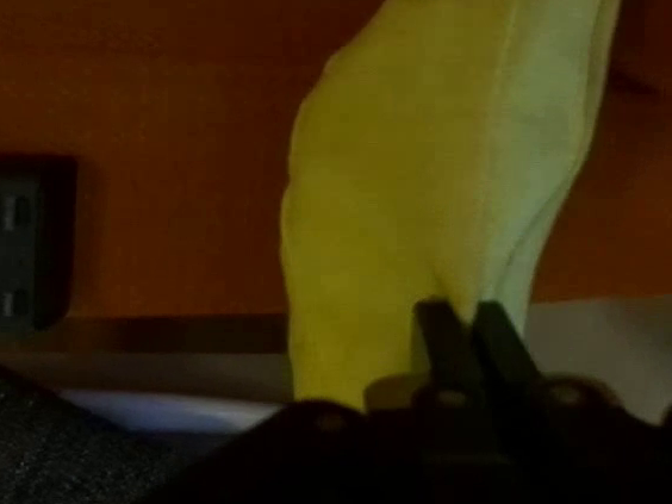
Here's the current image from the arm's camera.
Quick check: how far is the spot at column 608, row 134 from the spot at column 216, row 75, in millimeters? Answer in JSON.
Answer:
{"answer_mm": 114}
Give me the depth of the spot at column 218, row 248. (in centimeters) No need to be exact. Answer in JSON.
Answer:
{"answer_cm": 23}
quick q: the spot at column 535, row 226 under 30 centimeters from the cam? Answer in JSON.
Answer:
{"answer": true}
